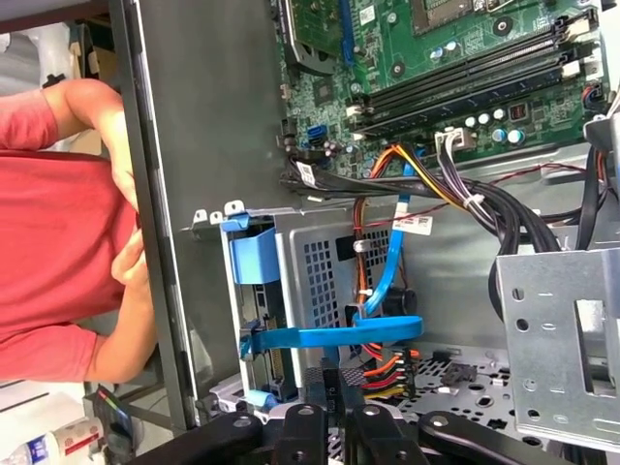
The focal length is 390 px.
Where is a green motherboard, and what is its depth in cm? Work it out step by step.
Position in the image: (426, 49)
Edge pixels: (283, 88), (607, 88)
Span in the image = 607 − 283 = 324 px
Real span ≈ 25.0 cm
Distance = focal length × real span ÷ span in the image = 390 × 25.0 ÷ 324 = 30.1 cm
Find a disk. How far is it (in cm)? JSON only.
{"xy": [257, 260], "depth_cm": 21.1}
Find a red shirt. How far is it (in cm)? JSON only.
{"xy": [48, 243], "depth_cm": 68.4}
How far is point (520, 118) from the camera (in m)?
0.24
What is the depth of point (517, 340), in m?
0.12
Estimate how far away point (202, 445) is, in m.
0.10
